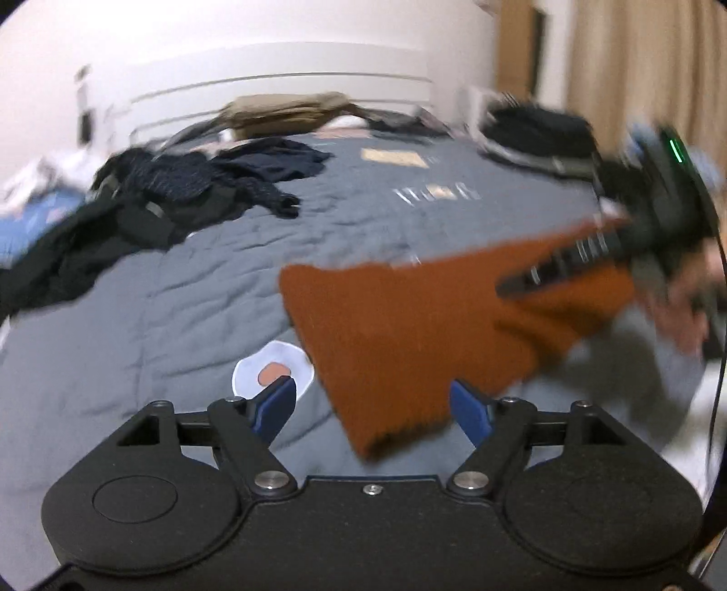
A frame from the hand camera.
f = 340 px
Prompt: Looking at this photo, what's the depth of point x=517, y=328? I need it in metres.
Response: Roughly 0.294 metres.

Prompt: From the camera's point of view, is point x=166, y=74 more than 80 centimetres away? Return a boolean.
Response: True

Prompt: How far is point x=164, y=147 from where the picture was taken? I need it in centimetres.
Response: Roughly 120.2 centimetres.

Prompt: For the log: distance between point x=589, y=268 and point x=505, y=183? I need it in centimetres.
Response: Roughly 67.8 centimetres.

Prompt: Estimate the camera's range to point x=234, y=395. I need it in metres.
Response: Roughly 0.230 metres.

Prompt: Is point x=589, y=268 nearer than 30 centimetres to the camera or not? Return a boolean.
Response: True

